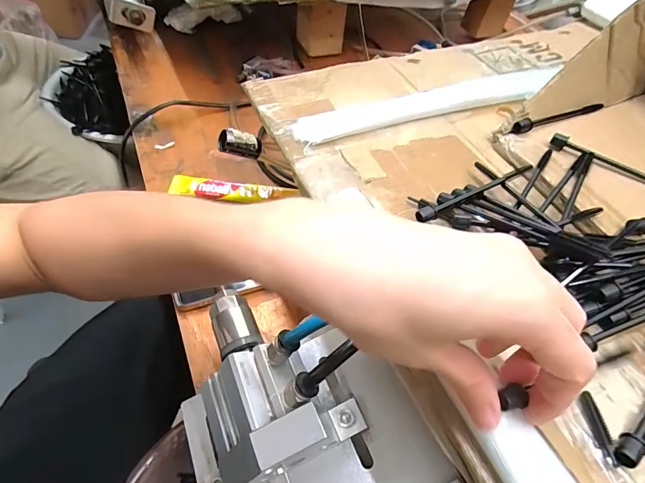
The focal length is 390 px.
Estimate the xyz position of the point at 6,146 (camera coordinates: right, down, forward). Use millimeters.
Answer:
(-546, -165, 664)

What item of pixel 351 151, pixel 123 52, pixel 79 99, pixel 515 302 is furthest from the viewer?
pixel 79 99

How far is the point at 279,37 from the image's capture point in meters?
0.643

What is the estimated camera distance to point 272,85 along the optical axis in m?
0.366

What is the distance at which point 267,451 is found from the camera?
197 millimetres

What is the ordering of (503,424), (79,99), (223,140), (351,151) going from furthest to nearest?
1. (79,99)
2. (223,140)
3. (351,151)
4. (503,424)

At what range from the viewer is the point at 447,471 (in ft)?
0.773

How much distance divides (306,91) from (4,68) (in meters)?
0.749

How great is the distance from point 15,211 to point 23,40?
38.25 inches

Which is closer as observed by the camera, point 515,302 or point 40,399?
point 515,302

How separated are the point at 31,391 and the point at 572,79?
601 millimetres

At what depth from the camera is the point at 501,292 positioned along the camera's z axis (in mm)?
125

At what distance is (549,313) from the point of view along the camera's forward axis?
0.128 meters

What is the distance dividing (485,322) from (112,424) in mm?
476

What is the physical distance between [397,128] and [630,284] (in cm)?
19.9

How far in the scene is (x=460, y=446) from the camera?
17.6 centimetres

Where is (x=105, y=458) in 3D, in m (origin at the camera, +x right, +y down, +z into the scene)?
(-0.248, 0.248, 0.439)

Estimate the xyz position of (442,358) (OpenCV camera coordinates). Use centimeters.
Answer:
(4.6, 4.5, 14.7)

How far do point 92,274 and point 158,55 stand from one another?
1.743 feet

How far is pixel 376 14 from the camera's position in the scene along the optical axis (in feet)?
2.754

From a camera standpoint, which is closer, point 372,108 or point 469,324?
point 469,324

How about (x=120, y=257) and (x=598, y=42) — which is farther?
(x=598, y=42)

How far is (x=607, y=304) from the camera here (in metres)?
0.216
